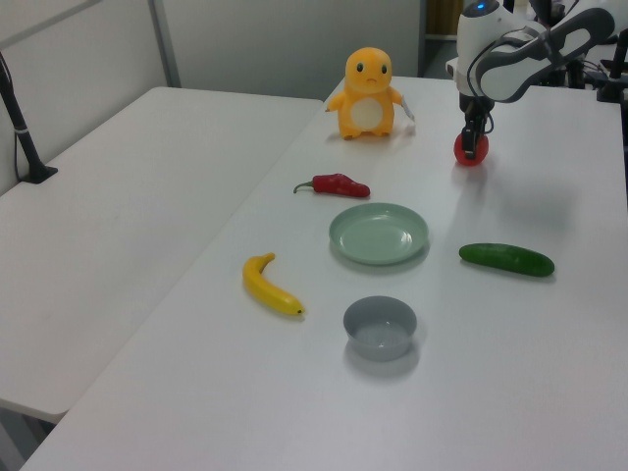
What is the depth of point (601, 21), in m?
0.952
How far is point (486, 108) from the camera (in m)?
1.281
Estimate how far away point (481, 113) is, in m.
1.288
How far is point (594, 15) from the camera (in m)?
0.951
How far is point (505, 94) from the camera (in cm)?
109.9
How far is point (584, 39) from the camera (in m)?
0.978
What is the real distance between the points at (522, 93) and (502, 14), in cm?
16.2
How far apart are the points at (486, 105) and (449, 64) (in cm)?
12.0
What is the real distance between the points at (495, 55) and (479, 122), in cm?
24.7
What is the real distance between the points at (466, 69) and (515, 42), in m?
0.130
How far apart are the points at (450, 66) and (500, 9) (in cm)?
18.0
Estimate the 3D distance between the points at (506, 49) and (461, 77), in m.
0.153
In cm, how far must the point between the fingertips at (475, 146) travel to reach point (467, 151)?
5.6
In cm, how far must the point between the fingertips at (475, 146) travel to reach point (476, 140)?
7.1
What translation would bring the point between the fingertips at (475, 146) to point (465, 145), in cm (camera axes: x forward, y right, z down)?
-7.1, -4.1, 0.8
